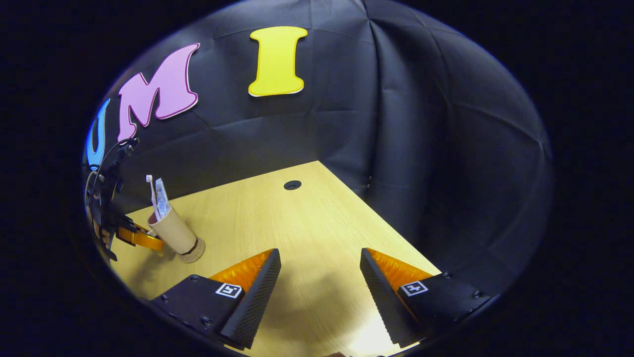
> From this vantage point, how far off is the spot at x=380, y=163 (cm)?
55.1 centimetres.
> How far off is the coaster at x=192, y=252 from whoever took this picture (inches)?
9.3 inches.
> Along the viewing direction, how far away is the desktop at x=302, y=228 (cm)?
30.8 centimetres.
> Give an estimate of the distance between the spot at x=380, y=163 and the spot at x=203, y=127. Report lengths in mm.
611 millimetres.
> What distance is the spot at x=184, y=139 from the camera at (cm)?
34.5 centimetres.
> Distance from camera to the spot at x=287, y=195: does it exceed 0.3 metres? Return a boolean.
True
